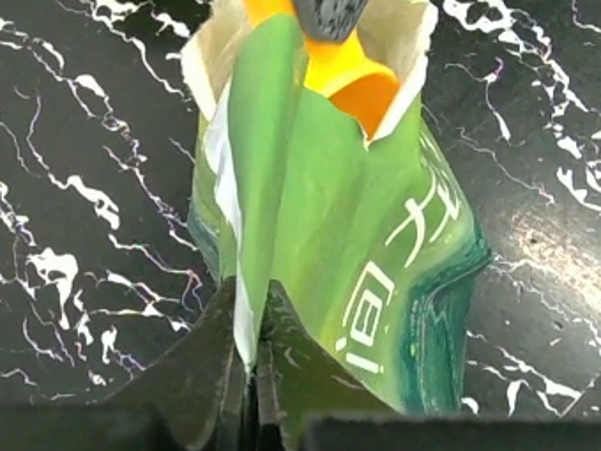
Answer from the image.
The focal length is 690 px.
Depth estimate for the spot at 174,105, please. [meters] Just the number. 0.459
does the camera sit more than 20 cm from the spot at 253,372 No.
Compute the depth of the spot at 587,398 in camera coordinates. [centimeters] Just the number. 38.0
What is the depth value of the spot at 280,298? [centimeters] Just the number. 12.7
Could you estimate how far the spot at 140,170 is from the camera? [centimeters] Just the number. 45.6
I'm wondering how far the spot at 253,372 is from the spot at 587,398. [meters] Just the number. 0.336
